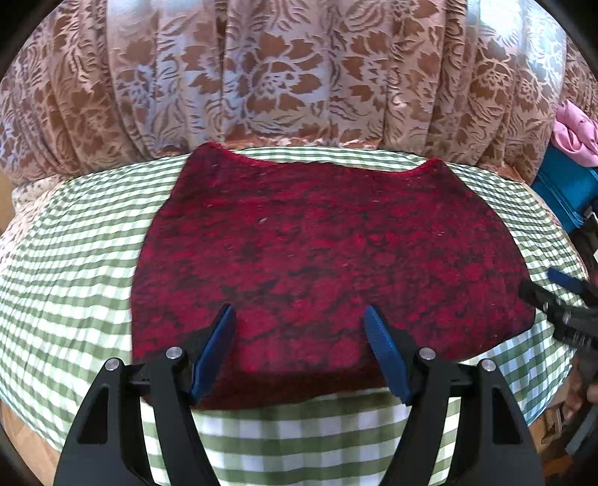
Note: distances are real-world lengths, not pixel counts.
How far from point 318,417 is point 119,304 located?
21.7 cm

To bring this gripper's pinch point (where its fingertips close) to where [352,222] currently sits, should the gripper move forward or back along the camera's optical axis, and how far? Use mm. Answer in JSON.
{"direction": "forward", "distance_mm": 50}

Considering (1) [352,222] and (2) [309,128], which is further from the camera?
(2) [309,128]

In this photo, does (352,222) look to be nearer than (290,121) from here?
Yes

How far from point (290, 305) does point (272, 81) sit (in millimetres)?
428

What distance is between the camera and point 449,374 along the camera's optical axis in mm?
57

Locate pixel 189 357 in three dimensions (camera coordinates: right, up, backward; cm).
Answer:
(-4.0, -3.9, -7.0)

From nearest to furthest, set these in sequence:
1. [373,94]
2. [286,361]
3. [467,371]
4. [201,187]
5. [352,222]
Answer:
[467,371] < [286,361] < [352,222] < [201,187] < [373,94]

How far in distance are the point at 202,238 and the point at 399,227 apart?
163mm

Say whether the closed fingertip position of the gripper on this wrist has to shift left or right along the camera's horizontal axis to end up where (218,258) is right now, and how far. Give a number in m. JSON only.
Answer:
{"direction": "left", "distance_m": 0.055}

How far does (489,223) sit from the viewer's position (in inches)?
8.16

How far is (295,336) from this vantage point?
125 mm

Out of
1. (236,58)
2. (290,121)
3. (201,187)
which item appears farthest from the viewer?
(290,121)

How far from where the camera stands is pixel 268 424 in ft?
0.422

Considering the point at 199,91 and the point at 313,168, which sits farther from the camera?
the point at 199,91

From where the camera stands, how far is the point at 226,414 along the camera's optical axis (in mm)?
130

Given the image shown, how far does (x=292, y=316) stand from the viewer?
13.1cm

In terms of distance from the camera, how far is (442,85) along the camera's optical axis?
12.31 inches

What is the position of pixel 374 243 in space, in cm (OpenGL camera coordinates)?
(5.7, 0.5, -16.8)

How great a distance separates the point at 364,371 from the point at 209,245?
0.440ft

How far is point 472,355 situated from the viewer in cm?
13.4

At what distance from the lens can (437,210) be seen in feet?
0.717

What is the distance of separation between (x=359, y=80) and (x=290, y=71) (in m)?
0.140

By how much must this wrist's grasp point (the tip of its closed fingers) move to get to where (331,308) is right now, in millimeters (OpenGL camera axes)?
(20, 0, -4)

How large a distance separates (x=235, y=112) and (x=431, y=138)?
1.458 ft

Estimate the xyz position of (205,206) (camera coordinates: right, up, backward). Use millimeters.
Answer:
(-82, 39, -188)

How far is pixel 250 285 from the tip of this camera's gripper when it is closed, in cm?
3.4
